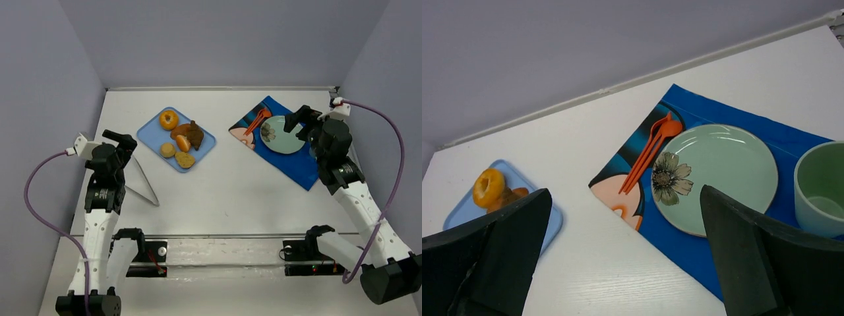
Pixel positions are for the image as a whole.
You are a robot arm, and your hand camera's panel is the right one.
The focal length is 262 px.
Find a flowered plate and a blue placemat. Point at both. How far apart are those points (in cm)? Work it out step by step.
Flowered plate: at (732, 172), depth: about 41.8 cm
Blue placemat: at (699, 253), depth: about 38.5 cm
Gap across the image: about 13.3 cm
Depth gap = 41.8 - 38.5 = 3.3 cm
Total distance = sqrt(gap across the image^2 + depth gap^2) = sqrt(13.3^2 + 3.3^2) = 13.7 cm
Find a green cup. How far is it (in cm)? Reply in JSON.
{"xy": [822, 190], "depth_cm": 33.9}
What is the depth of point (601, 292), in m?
0.418
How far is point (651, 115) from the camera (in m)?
0.547
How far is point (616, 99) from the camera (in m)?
0.614
